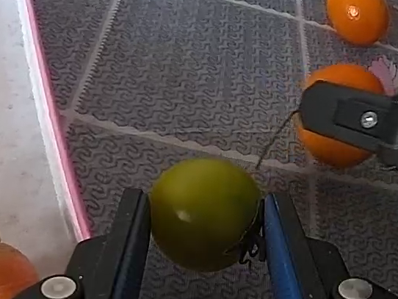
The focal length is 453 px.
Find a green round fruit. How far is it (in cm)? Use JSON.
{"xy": [205, 214], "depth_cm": 11.1}
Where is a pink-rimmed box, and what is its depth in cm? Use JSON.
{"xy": [32, 51], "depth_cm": 16.7}
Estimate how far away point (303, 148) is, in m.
0.194
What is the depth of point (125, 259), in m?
0.087
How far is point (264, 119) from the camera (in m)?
0.200
